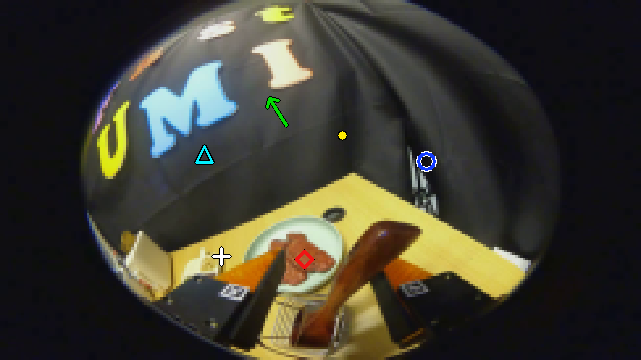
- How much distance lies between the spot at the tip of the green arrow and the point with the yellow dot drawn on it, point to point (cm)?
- Going straight from the spot at the tip of the green arrow to the point with the yellow dot drawn on it covers 29.7cm.
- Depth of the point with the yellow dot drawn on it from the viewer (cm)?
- The range from the camera to the point with the yellow dot drawn on it is 54.8cm.
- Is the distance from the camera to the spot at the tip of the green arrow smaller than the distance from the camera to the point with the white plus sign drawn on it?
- no
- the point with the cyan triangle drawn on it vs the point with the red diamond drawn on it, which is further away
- As for the point with the cyan triangle drawn on it and the point with the red diamond drawn on it, the farther away is the point with the cyan triangle drawn on it.
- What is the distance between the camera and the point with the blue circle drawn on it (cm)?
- From the viewpoint of this photo, the point with the blue circle drawn on it is 49.7cm away.
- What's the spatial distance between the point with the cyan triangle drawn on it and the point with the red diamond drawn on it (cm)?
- In the real scene, the point with the cyan triangle drawn on it and the point with the red diamond drawn on it are separated by 46.7cm, point to point.
